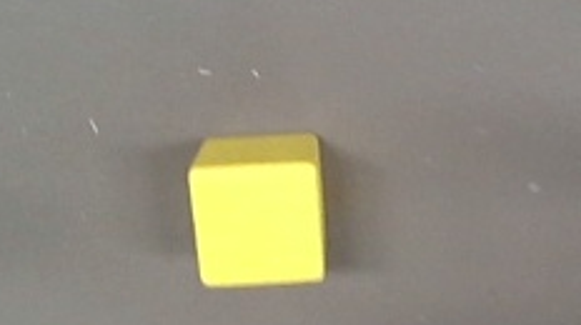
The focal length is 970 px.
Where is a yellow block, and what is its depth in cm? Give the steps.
Position in the image: (251, 186)
Edge pixels: (193, 214), (321, 207)
Size in pixels = √((321 − 193)² + (214 − 207)²) = 128 px
Real size ≈ 4.9 cm
Distance from the camera = focal length × real size / size in pixels = 970 × 4.9 / 128 = 37.1 cm
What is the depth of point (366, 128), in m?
0.416
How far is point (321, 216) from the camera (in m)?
0.387
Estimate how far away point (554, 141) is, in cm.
41.9
